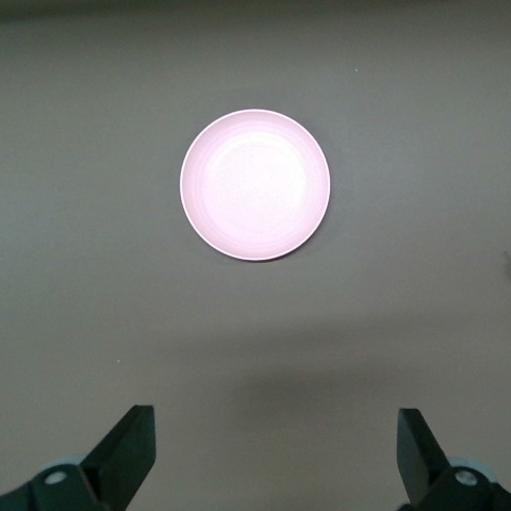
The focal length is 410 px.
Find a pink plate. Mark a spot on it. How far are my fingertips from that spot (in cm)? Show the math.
Where the fingertips would meet: at (277, 416), depth ≈ 16.4 cm
Pink plate: at (256, 184), depth ≈ 56.3 cm
Forward = object depth - fingertip depth = 56.3 - 16.4 = 39.9 cm
Right of the fingertips ≈ -5.4 cm
Down from the fingertips ≈ -16.5 cm
Total distance = sqrt(forward^2 + right^2 + down^2) = sqrt(39.9^2 + (-5.4)^2 + (-16.5)^2) = 43.5 cm
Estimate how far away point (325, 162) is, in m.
0.542
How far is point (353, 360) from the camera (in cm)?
57.6
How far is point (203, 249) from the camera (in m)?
0.572
